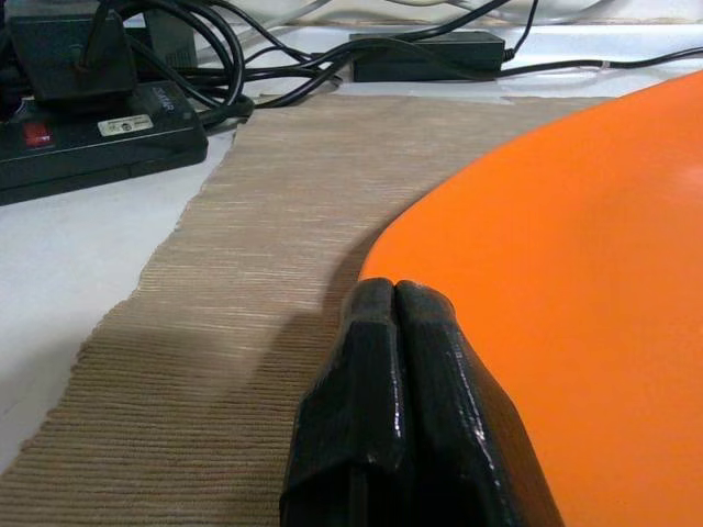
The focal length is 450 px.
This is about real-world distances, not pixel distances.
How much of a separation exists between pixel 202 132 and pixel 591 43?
0.386 metres

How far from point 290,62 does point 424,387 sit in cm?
39.3

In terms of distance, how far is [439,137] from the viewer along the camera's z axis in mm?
262

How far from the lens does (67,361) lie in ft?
0.427

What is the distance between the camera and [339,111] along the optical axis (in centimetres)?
30.3

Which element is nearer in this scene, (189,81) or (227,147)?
(227,147)

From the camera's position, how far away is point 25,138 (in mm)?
214

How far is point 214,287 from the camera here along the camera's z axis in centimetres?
15.6

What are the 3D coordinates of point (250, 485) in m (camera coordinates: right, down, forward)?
(-0.023, 0.050, 0.099)

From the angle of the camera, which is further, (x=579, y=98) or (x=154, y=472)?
(x=579, y=98)

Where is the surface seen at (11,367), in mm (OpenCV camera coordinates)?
(-101, 30, 130)

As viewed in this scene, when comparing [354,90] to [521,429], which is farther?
[354,90]

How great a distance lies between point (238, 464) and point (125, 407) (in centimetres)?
3.7

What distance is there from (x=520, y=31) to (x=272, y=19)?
0.235m

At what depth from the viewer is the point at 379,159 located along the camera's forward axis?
23.7cm

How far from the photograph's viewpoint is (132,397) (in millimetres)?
119

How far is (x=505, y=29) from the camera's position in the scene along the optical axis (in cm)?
41.6

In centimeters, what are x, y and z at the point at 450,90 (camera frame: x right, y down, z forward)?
(7.6, -13.9, 35.5)

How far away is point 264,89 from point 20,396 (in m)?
0.266

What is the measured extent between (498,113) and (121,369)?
27.1cm

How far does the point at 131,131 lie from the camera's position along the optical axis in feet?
0.756

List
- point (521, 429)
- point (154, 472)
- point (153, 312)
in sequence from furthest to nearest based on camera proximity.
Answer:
point (153, 312) → point (154, 472) → point (521, 429)

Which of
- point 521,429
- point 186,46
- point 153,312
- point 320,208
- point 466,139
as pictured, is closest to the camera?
point 521,429
